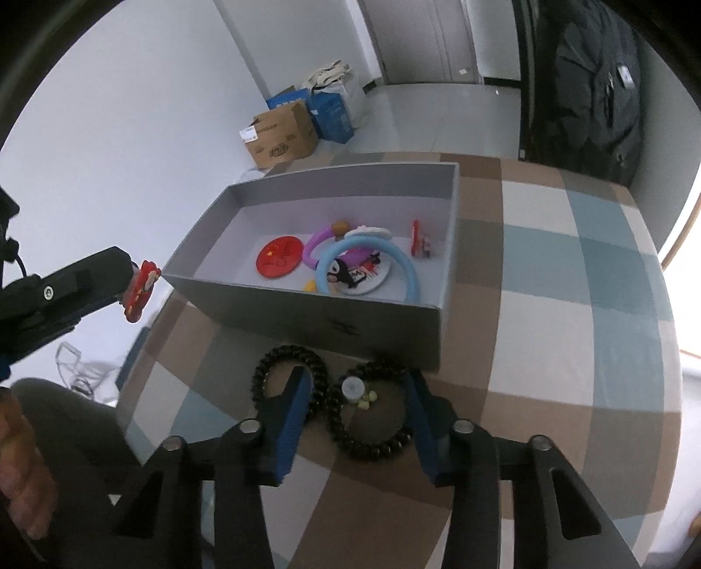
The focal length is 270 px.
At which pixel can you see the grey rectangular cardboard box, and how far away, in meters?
[314,319], 0.120 meters

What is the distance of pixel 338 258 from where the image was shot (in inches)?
6.44

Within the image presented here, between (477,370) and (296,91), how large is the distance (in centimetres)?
131.6

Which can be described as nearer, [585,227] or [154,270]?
[154,270]

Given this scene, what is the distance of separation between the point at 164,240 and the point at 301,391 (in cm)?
101.4

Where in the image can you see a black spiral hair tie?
(373,411)

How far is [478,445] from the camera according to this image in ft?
0.202

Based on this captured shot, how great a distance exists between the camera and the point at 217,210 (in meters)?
0.187

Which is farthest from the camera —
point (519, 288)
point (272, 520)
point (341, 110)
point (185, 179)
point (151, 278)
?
point (341, 110)

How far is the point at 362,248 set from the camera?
16.8cm

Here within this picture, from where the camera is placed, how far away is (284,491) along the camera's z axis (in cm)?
11.6

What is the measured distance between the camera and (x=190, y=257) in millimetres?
172

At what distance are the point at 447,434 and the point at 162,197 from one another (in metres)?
1.075

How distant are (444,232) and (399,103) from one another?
183.8 cm

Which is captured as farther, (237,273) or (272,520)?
(237,273)

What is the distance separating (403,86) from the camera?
67.16 inches

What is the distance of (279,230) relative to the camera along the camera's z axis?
0.736 feet

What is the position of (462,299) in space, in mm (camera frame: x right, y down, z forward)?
(62, -3, 151)

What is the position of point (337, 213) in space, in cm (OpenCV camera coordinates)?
(-1.5, -6.6, 19.0)
